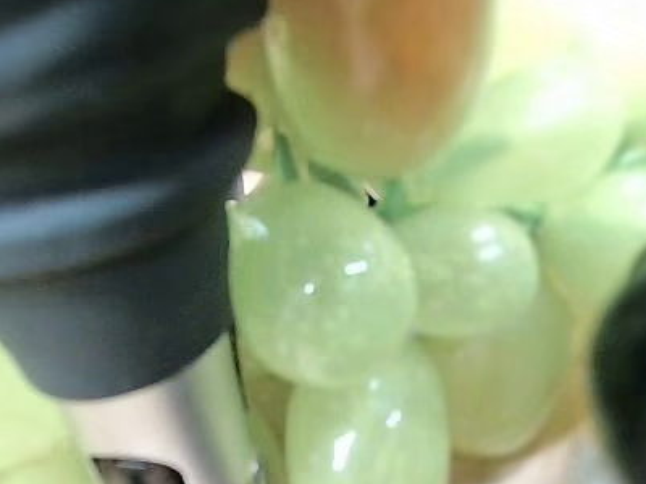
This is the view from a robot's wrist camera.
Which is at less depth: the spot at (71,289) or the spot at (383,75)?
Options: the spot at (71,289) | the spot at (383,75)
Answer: the spot at (71,289)
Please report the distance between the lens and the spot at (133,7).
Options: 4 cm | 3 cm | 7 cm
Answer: 4 cm
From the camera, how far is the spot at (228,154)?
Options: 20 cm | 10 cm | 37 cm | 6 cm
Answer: 6 cm
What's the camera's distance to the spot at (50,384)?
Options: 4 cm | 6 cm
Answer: 6 cm
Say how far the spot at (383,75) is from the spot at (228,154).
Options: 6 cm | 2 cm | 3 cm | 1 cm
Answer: 3 cm
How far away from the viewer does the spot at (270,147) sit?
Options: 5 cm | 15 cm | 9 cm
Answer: 9 cm
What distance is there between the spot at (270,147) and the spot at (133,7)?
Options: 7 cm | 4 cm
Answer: 4 cm
